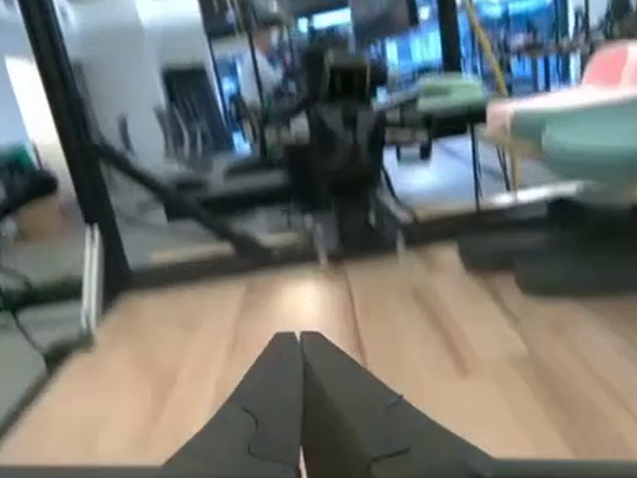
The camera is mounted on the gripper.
Is it the surface at (x=307, y=280) or the surface at (x=475, y=321) that's farther from the camera? surface at (x=307, y=280)
How long would a straight line from the surface at (x=5, y=66) to the surface at (x=282, y=444) be (centimeters)? Leave out the unit. 497.3
Quick one: depth of the surface at (x=365, y=302) (centimeters)? Leave out the unit. 61.3
how far between the surface at (x=365, y=302) and the surface at (x=475, y=321)
[centimeters] Leave out the unit. 12.8
Please determine how far apart the surface at (x=54, y=107) and the surface at (x=307, y=280) are. [centimeters] Leave out the unit. 41.4
From the camera, how far is the surface at (x=282, y=444) (centimeters)? Leave out the unit. 6.1
For this image, determine the depth of the surface at (x=5, y=66). [centimeters] Leave out the unit. 407.6
